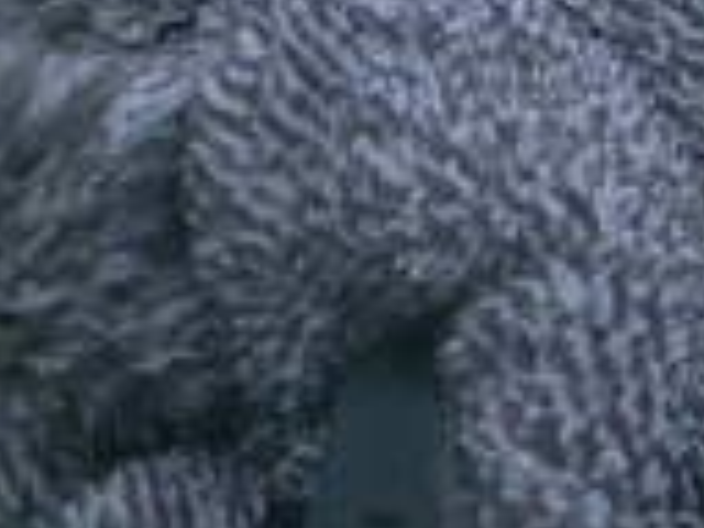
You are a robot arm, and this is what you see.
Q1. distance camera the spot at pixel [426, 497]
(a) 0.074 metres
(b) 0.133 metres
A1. a

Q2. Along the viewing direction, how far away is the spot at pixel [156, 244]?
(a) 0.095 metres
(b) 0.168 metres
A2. a

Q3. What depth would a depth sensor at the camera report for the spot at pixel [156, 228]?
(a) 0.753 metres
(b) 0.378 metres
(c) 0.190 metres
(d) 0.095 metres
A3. d

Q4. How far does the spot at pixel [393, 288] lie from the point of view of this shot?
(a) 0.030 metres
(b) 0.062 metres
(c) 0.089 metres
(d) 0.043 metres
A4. c

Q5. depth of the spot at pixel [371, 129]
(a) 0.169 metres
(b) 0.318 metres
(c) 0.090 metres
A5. c

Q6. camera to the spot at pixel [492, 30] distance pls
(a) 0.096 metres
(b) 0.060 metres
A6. a

